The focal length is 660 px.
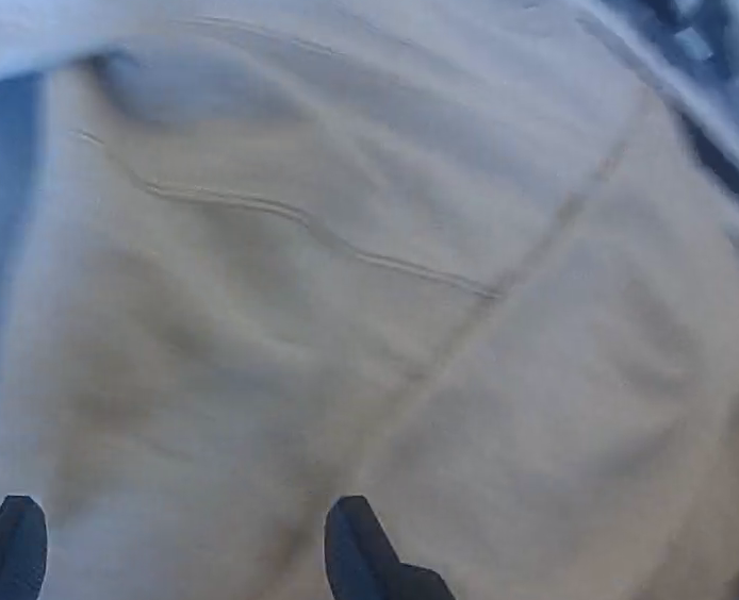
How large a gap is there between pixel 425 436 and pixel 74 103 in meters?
0.156

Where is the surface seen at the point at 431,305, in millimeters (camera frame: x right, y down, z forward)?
(22, 2, 230)

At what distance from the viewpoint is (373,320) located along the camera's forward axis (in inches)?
8.39

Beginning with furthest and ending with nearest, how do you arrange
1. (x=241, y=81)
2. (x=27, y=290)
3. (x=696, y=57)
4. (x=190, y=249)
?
(x=696, y=57) > (x=241, y=81) > (x=190, y=249) > (x=27, y=290)

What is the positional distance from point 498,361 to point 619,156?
0.221m

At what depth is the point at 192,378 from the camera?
6.72 inches

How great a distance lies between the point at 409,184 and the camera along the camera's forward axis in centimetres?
25.8

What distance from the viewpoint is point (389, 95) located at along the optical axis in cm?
28.2

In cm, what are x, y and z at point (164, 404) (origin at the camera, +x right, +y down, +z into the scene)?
(-5.3, 2.7, 16.3)

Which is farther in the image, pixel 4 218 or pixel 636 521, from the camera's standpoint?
pixel 636 521

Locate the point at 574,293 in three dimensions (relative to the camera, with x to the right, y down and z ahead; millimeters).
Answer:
(93, -4, 286)

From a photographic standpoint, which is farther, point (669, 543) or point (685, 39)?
point (685, 39)

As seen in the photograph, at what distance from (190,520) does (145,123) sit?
131 mm

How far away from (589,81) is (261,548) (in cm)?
38.7

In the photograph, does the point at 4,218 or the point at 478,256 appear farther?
the point at 478,256

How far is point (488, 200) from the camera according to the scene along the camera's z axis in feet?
0.926

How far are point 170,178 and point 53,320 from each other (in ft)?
0.209

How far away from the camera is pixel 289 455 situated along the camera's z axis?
0.174 m

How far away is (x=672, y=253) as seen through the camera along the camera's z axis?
371 mm

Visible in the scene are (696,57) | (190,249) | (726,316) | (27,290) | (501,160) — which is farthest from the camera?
(696,57)

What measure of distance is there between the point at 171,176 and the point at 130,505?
0.104 m

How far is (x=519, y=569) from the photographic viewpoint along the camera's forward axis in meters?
0.196

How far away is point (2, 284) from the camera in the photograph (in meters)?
0.154
